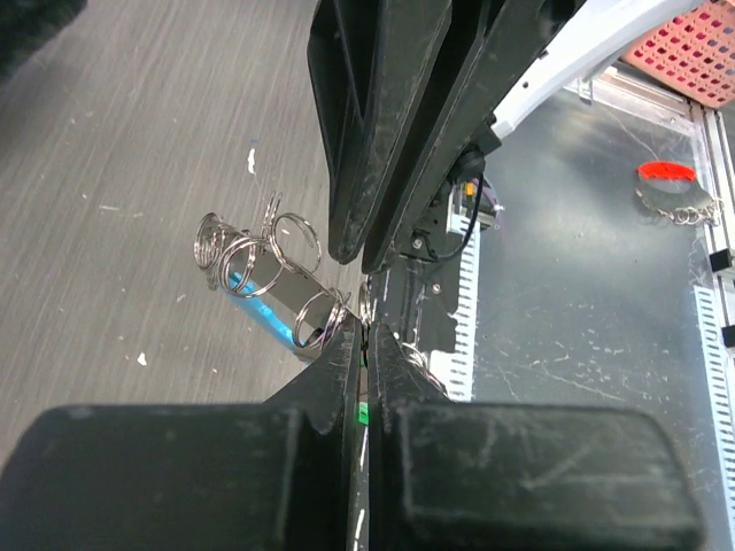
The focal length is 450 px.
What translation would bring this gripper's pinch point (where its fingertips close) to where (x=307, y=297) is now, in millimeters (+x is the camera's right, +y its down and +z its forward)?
(-19, -10, 12)

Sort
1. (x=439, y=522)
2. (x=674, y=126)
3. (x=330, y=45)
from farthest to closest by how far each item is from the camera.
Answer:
(x=674, y=126)
(x=330, y=45)
(x=439, y=522)

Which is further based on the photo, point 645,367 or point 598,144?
point 598,144

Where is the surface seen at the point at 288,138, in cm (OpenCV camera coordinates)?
(-9.2, -16.2, 52.3)

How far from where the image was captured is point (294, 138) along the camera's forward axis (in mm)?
525

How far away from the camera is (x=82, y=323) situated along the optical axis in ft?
1.296

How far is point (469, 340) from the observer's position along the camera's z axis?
0.498 meters

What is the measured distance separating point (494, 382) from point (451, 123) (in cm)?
42.1

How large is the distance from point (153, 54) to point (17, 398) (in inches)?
15.16

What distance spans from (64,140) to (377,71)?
46.5 cm

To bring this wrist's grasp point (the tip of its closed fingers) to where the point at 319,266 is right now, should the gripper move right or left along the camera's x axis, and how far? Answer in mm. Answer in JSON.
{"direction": "left", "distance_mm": 48}

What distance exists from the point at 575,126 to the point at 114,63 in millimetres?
623

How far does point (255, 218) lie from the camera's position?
1.564 ft

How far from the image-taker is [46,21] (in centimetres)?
36.1

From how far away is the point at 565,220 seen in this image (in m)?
0.602

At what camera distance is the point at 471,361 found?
49.1 centimetres

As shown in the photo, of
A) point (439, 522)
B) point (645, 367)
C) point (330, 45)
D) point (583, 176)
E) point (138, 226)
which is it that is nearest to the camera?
point (439, 522)

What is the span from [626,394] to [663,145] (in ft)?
1.431

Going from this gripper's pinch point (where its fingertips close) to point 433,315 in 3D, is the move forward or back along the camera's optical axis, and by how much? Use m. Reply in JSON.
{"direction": "forward", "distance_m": 0.346}

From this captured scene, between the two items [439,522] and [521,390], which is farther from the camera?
[521,390]

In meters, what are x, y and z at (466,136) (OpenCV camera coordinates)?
(0.026, -0.037, 0.118)

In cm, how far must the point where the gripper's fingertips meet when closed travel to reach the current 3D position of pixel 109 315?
34.4

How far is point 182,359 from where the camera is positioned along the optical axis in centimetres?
40.9

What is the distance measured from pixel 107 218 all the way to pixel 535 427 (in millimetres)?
483

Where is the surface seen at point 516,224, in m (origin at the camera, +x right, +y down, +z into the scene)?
(0.190, -0.068, 0.575)

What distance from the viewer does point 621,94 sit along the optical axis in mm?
737
